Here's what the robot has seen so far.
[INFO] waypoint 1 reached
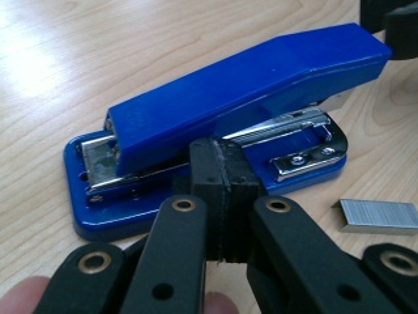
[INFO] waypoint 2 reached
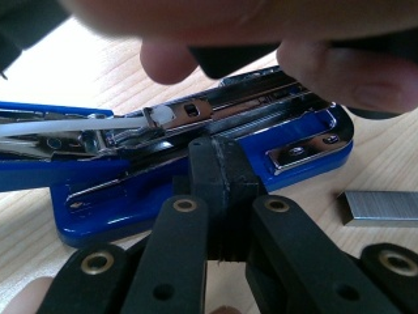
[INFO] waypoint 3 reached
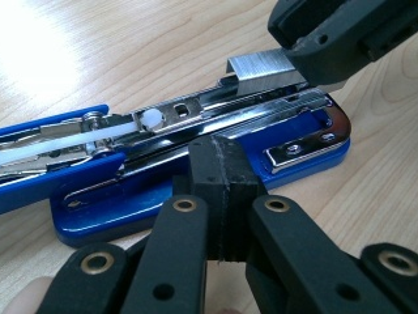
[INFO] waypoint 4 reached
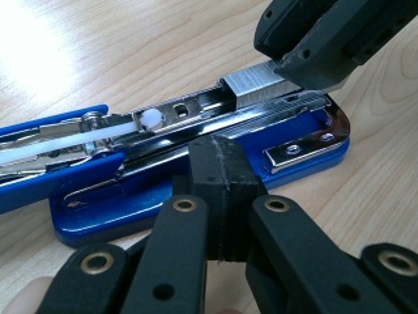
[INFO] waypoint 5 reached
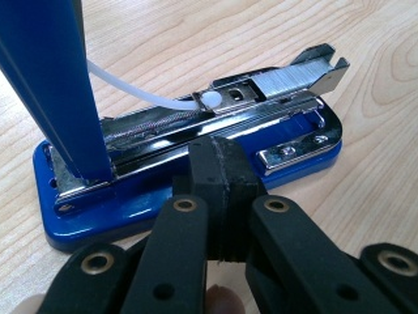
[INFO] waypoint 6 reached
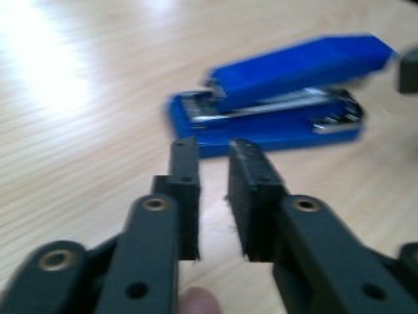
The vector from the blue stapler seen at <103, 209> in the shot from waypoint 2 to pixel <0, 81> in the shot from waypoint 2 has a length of 106 mm.
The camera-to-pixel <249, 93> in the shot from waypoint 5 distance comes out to 114 mm.
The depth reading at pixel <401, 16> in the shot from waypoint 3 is 85 mm.
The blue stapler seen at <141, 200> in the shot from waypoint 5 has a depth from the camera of 103 mm.
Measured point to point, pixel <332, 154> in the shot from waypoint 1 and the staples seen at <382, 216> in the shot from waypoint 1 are 33 mm apart.
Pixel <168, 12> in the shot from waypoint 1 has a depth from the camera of 229 mm.
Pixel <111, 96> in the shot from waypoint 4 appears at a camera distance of 146 mm.
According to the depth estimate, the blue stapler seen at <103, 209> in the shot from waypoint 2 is 100 mm from the camera.
